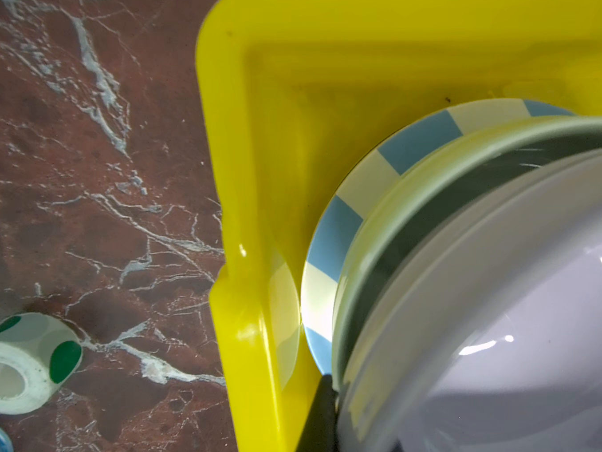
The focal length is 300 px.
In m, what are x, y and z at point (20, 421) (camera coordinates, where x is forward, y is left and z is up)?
(0.273, 0.211, -0.140)

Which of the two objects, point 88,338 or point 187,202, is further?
point 88,338

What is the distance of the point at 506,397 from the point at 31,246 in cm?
27.9

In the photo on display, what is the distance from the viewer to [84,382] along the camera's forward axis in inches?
10.12

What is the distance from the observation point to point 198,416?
0.263m

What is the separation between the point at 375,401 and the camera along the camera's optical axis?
6.3 centimetres

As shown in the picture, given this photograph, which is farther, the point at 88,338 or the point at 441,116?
the point at 88,338

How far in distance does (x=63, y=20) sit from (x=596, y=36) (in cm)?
23.6

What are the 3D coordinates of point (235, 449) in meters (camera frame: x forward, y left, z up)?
(0.274, 0.053, -0.178)

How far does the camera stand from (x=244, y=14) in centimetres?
7.9

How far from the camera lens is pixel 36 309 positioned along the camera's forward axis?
23.7cm

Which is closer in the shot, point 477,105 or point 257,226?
point 257,226

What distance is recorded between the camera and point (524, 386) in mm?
108

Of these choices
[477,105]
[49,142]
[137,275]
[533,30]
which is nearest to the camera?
[533,30]

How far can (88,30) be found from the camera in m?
0.176

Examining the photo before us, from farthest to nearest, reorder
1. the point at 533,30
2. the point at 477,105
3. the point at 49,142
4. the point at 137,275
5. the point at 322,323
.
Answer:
the point at 137,275, the point at 49,142, the point at 322,323, the point at 477,105, the point at 533,30

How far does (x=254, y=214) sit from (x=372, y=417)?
0.061m

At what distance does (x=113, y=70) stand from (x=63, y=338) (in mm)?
169

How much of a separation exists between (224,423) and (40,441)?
0.471 ft

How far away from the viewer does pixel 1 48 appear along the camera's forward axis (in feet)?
0.602

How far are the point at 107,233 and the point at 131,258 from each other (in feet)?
0.066

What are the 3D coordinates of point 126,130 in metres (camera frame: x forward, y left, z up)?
(0.192, 0.099, 0.052)

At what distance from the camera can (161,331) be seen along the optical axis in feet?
0.778
